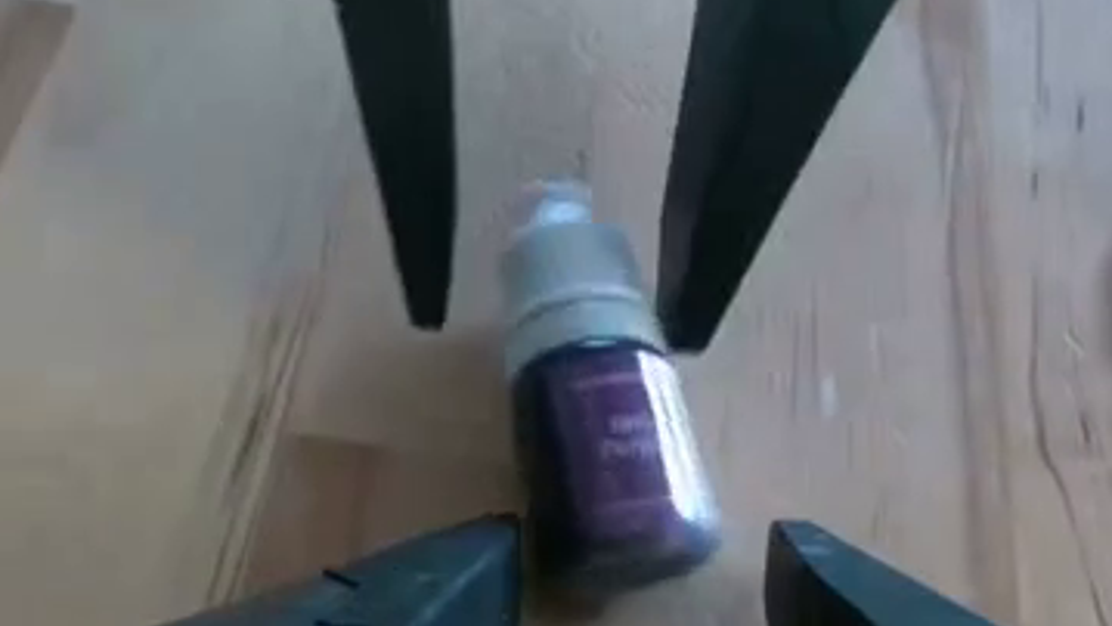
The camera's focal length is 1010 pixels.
Question: Judging by the image, how wide do you think the bottle is?
Answer: about 1.7 cm

Question: Could you tell me how long the bottle is in the real world?
Answer: about 4.3 cm

Question: How far does the bottle lie from the point of view of this shot?
Answer: about 10.1 cm

